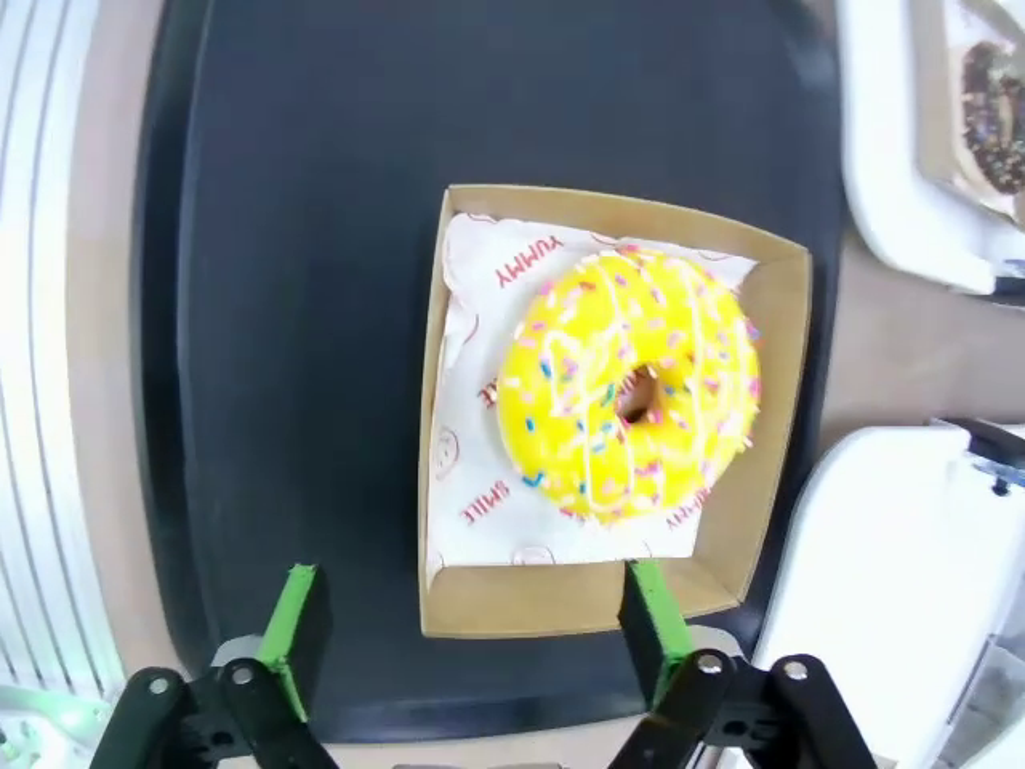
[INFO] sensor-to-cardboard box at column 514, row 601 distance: 8 inches
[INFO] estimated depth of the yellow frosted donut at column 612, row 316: 7 inches
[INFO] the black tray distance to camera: 7 inches
